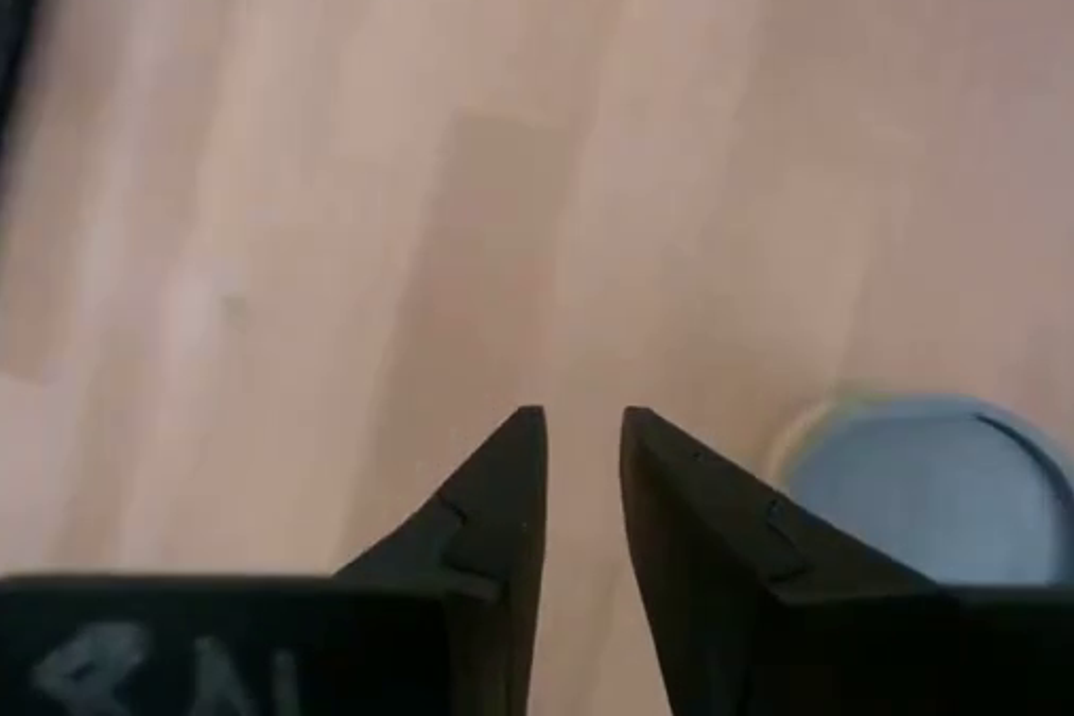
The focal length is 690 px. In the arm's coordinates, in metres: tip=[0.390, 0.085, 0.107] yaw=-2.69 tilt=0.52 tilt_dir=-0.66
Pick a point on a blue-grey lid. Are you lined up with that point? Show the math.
Blue-grey lid: pixel (926, 470)
Going straight down, the gripper lands at: (638, 426)
Offset right in the picture ≈ 0.069 m
Offset up in the picture ≈ -0.008 m
Picture right, in the arm's axes = (cos(yaw), sin(yaw)) = (cos(-2.69), sin(-2.69)) = (-0.900, -0.436)
Picture up, in the arm's axes = (-sin(yaw), cos(yaw)) = (0.436, -0.900)
Move = offset right × picture right + offset up × picture up = 0.069 × (-0.900, -0.436) + (-0.008) × (0.436, -0.900) = (-0.066, -0.023) m
New position = tip + move = (0.390, 0.085) + (-0.066, -0.023) = (0.324, 0.062) m
Distance to move = √((-0.066)² + (-0.023)²) = 0.070 m
Lined up (within 0.02 m)? 0.070 ≥ 0.02, so no
